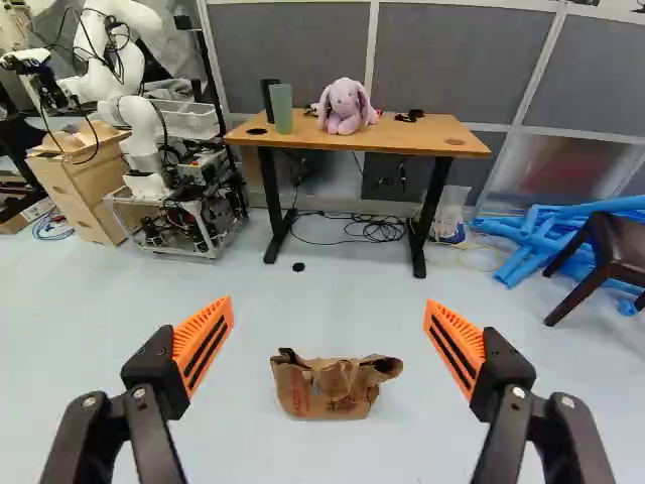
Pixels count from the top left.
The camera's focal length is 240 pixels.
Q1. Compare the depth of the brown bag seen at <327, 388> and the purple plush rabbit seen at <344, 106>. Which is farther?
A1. My answer is the purple plush rabbit.

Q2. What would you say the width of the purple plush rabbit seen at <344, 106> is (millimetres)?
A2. I'd estimate 241mm.

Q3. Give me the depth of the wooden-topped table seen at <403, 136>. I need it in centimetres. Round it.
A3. 102cm or so.

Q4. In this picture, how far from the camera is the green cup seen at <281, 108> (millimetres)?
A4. It's about 959mm away.

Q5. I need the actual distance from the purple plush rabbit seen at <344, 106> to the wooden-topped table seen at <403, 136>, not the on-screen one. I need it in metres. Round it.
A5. Estimated: 0.28m.

